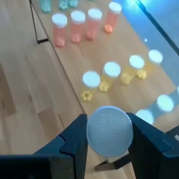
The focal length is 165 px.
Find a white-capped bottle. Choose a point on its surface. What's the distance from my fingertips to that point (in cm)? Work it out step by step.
Where the fingertips would meet: at (108, 120), depth ≈ 10.9 cm
White-capped bottle: at (109, 137), depth ≈ 8.7 cm
Forward = object depth − fingertip depth = 8.7 − 10.9 = -2.2 cm
Right of the fingertips ≈ -0.1 cm
Down from the fingertips ≈ 0.5 cm
Distance = √(forward² + right² + down²) = √((-2.2)² + (-0.1)² + 0.5²) = 2.3 cm
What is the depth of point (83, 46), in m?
0.344
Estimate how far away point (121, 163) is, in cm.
22.9
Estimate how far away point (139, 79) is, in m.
0.330
